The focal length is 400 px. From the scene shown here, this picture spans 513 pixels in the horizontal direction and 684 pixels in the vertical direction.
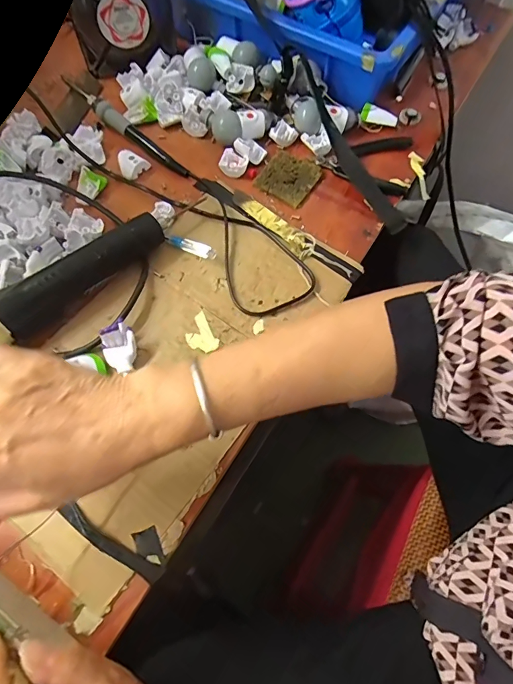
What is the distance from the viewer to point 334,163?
0.458m

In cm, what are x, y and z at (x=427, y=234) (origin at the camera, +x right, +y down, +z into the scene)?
(20.5, -12.9, 48.2)

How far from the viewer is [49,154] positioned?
1.440 ft

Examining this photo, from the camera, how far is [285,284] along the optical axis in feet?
1.301

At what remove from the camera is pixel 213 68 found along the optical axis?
49.5cm

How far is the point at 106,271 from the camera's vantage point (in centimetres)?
38.4

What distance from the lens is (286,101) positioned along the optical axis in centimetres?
48.5

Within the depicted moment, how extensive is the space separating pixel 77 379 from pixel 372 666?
34.8 centimetres

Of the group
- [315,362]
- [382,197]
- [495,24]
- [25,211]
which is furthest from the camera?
[495,24]

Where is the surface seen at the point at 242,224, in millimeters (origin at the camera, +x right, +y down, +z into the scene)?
(-14, -123, 421)

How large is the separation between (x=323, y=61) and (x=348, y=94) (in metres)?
0.048

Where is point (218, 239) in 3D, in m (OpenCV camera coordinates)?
(-0.039, -0.105, 0.411)

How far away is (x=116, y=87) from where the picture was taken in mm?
517

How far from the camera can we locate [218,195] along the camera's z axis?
0.441 metres

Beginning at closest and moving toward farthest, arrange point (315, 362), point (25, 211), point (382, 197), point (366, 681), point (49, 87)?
1. point (315, 362)
2. point (366, 681)
3. point (25, 211)
4. point (382, 197)
5. point (49, 87)

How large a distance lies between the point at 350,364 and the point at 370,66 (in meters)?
0.369

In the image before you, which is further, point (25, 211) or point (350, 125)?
point (350, 125)

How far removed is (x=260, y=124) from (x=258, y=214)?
124mm

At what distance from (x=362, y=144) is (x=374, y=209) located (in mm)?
103

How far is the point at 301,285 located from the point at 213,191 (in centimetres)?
15.3

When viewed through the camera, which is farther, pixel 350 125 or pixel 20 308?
pixel 350 125

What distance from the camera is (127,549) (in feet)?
0.980
